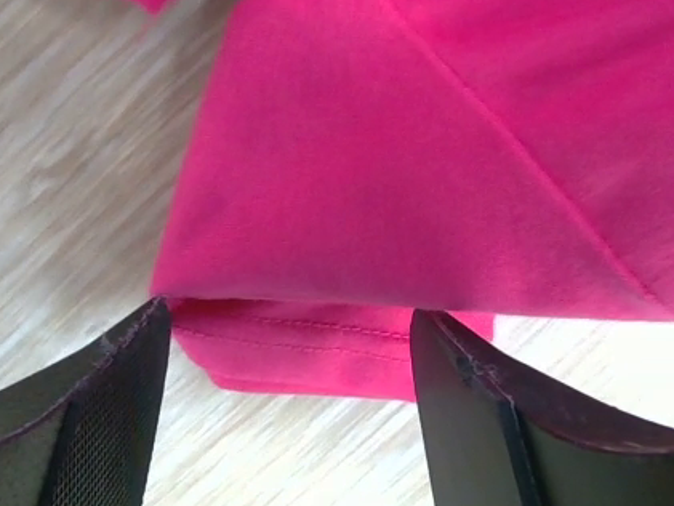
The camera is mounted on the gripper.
measured depth of the spot at pixel (407, 274): 15 cm
the spot at pixel (450, 223) distance from viewpoint: 15 cm
depth of the spot at pixel (322, 404): 18 cm
